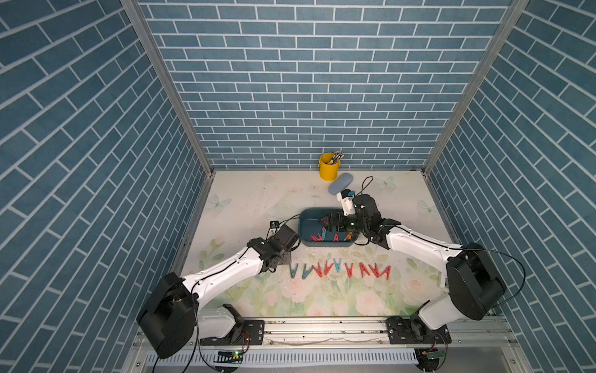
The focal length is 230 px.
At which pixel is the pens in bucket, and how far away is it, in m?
(338, 155), 1.057 m
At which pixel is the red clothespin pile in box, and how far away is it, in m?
(336, 237), 0.961 m
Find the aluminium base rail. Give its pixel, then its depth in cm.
(358, 334), 76.6 cm
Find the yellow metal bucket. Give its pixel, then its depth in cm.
(329, 172), 117.0 cm
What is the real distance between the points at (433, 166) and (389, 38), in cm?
70.5
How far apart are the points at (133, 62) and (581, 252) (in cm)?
136.8
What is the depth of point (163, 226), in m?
0.88
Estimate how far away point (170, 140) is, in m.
0.94
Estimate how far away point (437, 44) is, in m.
0.81
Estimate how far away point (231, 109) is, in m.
0.99
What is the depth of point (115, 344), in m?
0.66
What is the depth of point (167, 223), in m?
0.91
